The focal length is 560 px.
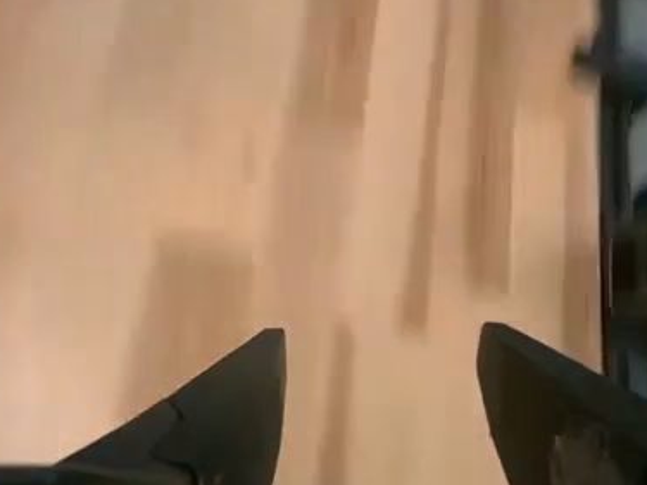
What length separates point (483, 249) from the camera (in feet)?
0.97

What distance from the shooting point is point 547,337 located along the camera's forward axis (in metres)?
0.29

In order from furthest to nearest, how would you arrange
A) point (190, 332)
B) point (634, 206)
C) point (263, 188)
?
point (634, 206)
point (263, 188)
point (190, 332)

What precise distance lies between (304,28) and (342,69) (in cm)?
3.3

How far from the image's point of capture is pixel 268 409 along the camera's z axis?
3.37 inches

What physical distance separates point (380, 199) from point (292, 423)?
121 mm

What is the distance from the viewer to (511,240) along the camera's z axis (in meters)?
0.30

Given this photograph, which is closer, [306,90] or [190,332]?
[190,332]

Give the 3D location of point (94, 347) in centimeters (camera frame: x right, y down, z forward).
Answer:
(-10.2, 4.7, 25.1)

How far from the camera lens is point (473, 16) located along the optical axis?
342mm

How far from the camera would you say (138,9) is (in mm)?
304

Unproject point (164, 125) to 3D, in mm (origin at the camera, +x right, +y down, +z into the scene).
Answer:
(-81, -60, 288)

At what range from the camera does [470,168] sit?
31.0 cm

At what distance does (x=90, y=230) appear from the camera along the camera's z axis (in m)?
0.27

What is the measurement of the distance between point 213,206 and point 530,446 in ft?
0.72

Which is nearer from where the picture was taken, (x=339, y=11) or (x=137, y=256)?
(x=137, y=256)

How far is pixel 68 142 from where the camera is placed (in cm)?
27.7

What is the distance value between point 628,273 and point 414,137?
13.2 centimetres

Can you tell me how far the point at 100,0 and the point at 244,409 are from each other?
0.30 meters

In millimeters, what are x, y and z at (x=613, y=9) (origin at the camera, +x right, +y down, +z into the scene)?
(192, -154, 364)

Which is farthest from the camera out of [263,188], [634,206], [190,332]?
[634,206]

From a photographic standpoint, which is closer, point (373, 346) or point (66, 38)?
point (373, 346)

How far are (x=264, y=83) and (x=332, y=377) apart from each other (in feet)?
0.52
